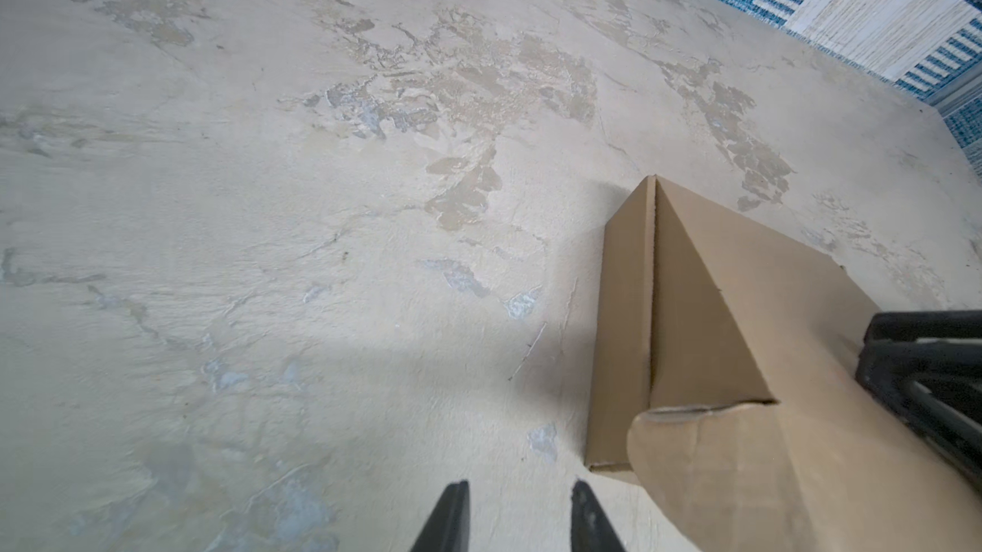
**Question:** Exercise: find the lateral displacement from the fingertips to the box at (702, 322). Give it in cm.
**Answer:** right: 7.7

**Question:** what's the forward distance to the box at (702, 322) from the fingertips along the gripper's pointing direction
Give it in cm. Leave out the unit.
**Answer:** 6.9

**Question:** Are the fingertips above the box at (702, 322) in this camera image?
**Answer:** no

